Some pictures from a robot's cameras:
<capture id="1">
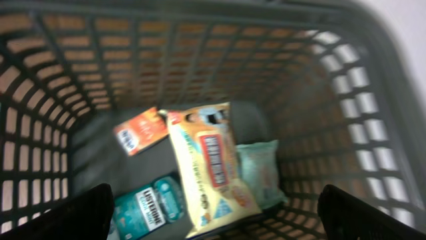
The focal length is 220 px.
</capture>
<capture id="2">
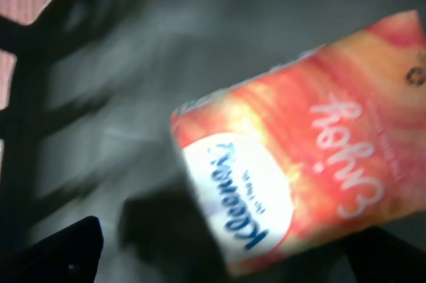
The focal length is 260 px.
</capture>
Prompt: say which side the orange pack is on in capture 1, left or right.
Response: left

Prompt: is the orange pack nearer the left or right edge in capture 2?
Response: right

